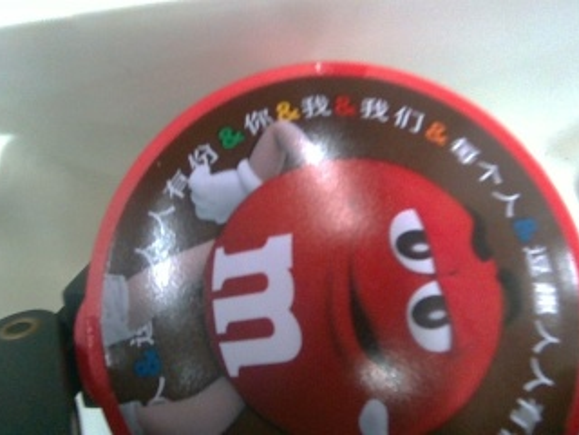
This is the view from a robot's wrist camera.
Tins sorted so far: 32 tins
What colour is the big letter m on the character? The letter m is white.
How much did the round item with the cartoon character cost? The photo doesn't show a price, so I can't tell what it cost.
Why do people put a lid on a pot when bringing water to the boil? A lid keeps heat and steam in, so the water boils sooner.
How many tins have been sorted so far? So far, 32 tins have been sorted.
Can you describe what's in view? A round, shiny item with a red rim fills most of the view, printed with a smiling red candy character on a brown background and Chinese writing around the edge. It sits on a pale surface, and a dark piece of what looks like the gripper shows at the left edge.
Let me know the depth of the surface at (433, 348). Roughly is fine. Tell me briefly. Its depth is about 5 cm.
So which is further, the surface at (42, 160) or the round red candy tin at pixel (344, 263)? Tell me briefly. The surface at (42, 160) is further.
